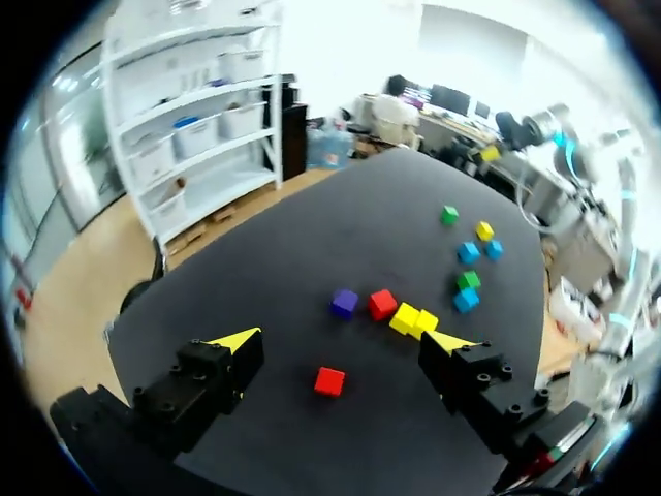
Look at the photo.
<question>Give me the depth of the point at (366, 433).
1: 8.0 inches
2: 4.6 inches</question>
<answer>1</answer>
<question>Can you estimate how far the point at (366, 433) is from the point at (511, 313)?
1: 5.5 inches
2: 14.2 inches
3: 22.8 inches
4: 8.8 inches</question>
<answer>2</answer>
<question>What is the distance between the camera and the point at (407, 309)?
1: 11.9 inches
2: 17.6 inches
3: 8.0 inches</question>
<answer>1</answer>
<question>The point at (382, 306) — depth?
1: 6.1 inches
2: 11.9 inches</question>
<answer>2</answer>
